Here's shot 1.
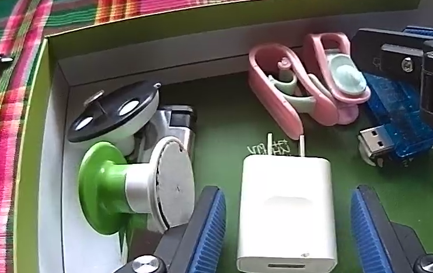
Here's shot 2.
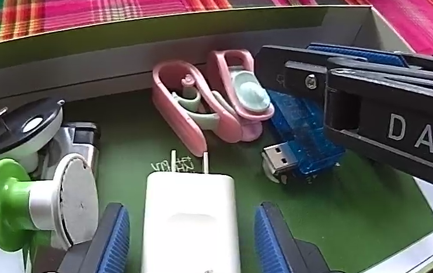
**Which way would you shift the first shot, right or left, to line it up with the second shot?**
Left

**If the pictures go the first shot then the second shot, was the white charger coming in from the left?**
No

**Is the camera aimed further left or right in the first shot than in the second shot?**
Left

